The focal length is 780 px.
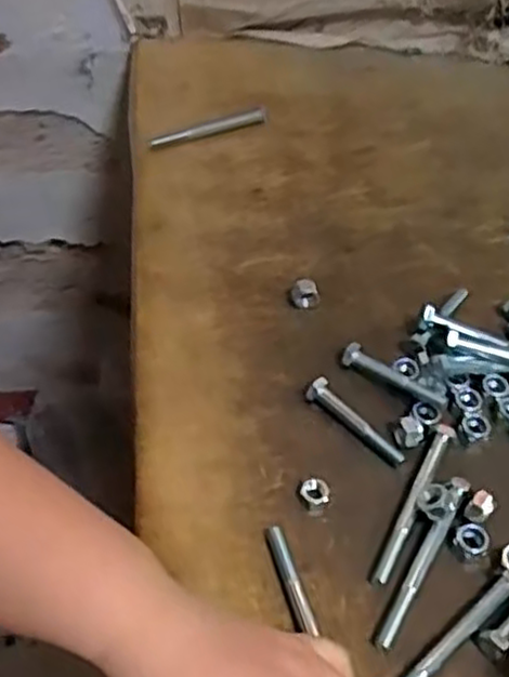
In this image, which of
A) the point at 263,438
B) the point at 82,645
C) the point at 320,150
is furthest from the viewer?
the point at 320,150

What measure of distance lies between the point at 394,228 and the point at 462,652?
1.048 feet

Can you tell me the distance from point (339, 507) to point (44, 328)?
2.352 feet

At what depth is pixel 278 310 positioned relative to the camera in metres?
0.539

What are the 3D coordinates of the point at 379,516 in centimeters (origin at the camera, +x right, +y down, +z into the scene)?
(7.0, 9.9, 43.5)

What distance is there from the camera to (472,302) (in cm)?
55.9

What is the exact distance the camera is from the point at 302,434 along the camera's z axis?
47.2 centimetres

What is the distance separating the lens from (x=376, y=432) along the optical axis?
47.0 cm

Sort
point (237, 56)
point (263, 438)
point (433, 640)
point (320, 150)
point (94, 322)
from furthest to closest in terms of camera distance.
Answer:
point (94, 322)
point (237, 56)
point (320, 150)
point (263, 438)
point (433, 640)

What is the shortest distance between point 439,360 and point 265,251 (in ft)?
0.526

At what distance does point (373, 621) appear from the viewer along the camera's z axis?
39.8 cm

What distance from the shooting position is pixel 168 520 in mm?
426

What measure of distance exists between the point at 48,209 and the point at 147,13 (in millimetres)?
271

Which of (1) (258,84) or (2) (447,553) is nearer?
(2) (447,553)

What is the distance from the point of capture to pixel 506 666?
38.7 cm

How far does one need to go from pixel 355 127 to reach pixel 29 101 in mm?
343

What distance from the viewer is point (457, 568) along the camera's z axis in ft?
1.381

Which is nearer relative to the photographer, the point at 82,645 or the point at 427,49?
the point at 82,645

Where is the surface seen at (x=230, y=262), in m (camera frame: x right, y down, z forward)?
(-0.018, -0.055, 0.563)

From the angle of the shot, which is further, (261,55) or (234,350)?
(261,55)

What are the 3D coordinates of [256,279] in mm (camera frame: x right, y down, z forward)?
(1, -42, 555)

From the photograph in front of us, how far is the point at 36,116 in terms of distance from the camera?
2.655ft

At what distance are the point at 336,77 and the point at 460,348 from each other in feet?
1.138
